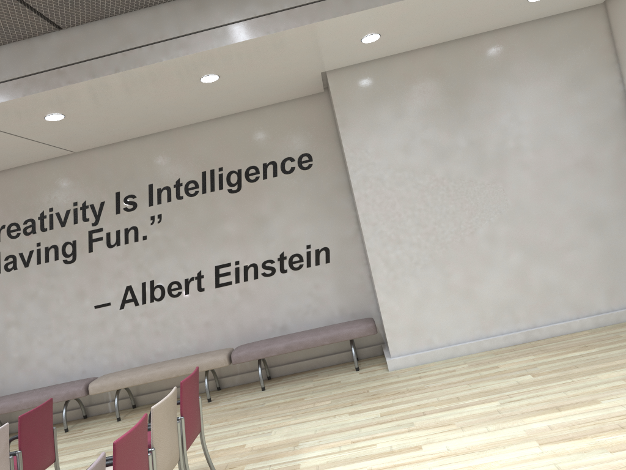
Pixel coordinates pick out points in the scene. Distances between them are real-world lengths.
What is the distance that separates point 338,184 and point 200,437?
12.5 ft

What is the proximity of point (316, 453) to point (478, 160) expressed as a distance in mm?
3674

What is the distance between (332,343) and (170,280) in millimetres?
2364

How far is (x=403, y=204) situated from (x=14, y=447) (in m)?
5.52

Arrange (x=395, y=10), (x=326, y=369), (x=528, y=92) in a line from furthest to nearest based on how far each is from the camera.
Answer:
(x=326, y=369), (x=528, y=92), (x=395, y=10)

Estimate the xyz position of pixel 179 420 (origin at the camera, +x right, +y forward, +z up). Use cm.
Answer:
(-95, 384, -131)

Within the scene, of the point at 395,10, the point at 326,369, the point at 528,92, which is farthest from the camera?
the point at 326,369

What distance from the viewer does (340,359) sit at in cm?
707

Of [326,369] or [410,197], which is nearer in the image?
[410,197]

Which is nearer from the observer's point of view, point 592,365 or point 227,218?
point 592,365

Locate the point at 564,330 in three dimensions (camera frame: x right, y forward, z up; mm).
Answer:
(2811, 6057, -1063)

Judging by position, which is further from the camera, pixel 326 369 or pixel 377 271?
pixel 326 369

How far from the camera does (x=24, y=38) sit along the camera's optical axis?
192 inches

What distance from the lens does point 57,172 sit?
7.35 metres

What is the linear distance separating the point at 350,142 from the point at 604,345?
338 centimetres

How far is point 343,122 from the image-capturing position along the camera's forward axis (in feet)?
20.5

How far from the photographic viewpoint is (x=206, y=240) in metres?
7.23

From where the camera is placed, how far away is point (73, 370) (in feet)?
24.1

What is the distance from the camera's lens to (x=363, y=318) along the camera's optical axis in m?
6.91

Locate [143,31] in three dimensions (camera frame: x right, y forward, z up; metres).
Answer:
(-1.51, 4.82, 1.81)

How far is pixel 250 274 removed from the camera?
23.6ft

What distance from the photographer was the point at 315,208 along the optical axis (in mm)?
7132

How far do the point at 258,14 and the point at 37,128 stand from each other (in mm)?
2860
